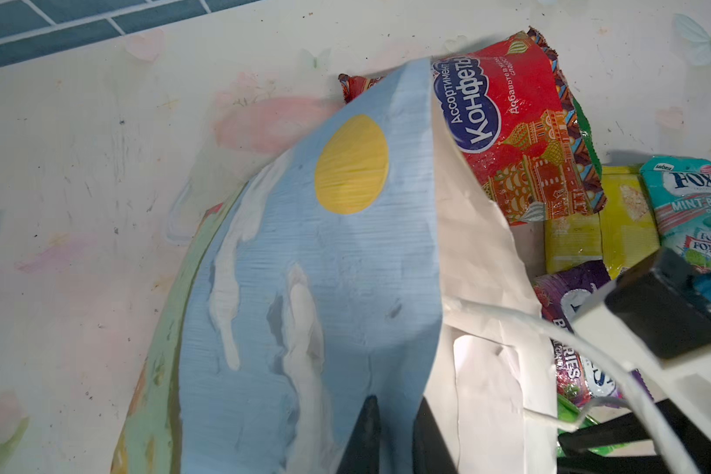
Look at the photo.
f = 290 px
end effector lateral offset to the yellow packet at <626, 217> - right by 257 mm
end effector to the yellow packet at <626, 217> axial - 234 mm
